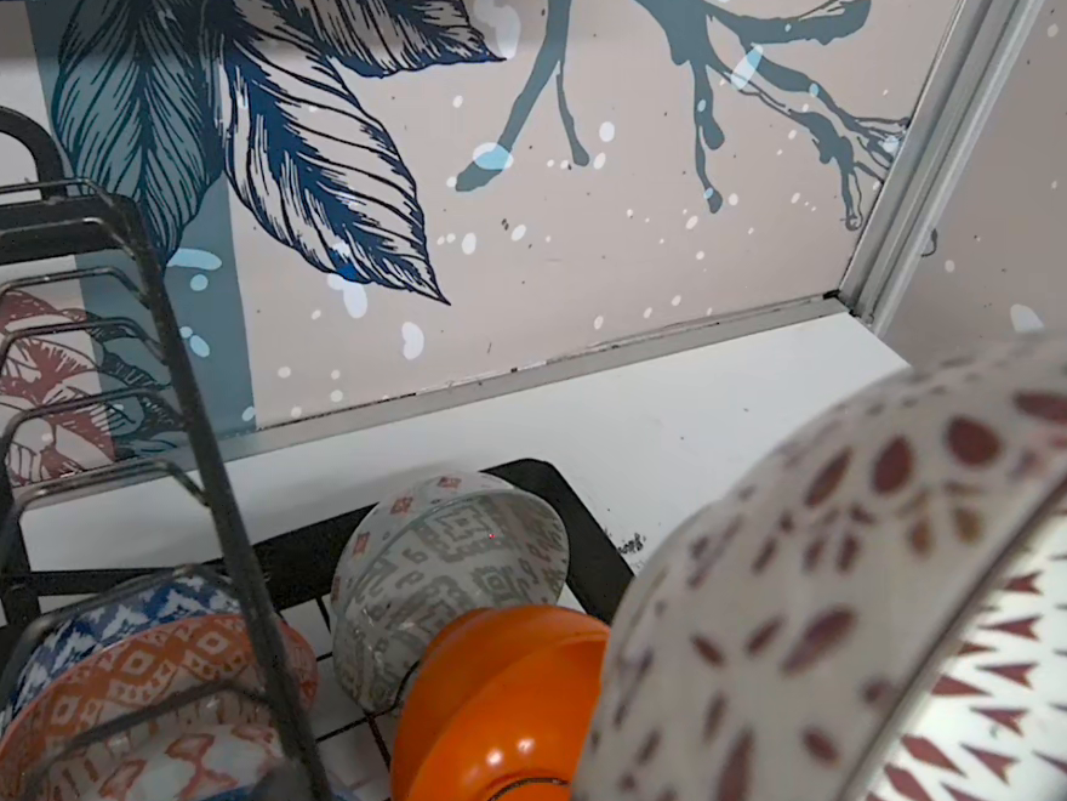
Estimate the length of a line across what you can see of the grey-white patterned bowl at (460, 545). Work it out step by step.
True span ≈ 10.5 cm
Edge pixels: (334, 639), (544, 502)
Apparent span = √((544 − 334)² + (639 − 502)²) = 251 px
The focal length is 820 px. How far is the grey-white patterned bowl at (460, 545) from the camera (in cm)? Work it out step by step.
Distance = focal length × true span ÷ apparent span = 820 × 10.5 ÷ 251 = 34.3 cm
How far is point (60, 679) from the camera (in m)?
0.282
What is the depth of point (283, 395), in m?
0.555
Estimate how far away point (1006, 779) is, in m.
0.120
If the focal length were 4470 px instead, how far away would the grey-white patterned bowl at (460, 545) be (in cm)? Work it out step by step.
Distance = focal length × true span ÷ apparent span = 4470 × 10.5 ÷ 251 = 187.0 cm
